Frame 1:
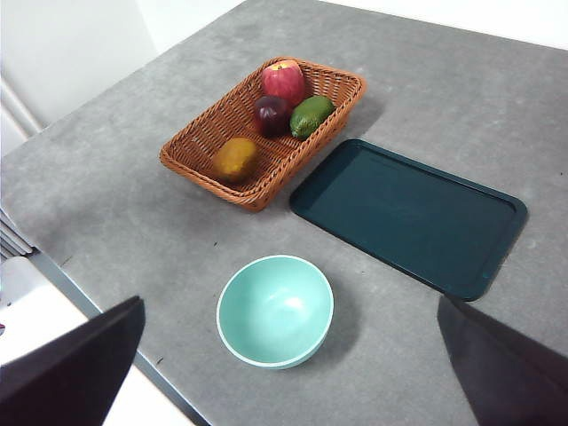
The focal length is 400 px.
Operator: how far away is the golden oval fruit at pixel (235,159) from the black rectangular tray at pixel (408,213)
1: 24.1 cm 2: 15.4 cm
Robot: 1: 24.1 cm
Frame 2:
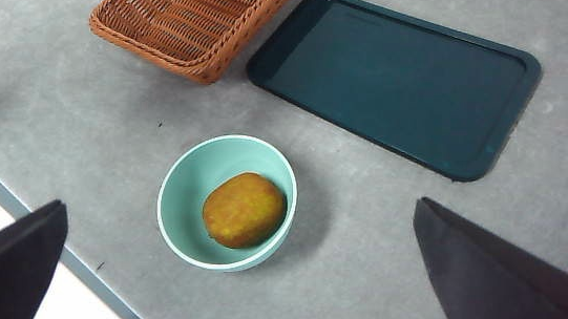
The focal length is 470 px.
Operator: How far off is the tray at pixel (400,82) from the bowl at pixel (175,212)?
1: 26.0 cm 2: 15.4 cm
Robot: 1: 26.0 cm
